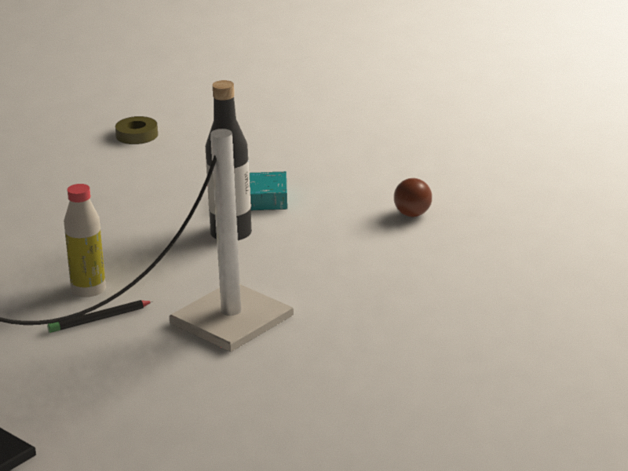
<question>what depth is the box at 268,191 at
No need to be exact.</question>
<answer>2.6 m</answer>
<question>How far off is the box at 268,191 from the ball at 413,197? No need to be exact.</question>
<answer>0.2 m</answer>
<question>Which is farther out, the ball at 413,197 or the surface at 512,425?</question>
<answer>the ball at 413,197</answer>
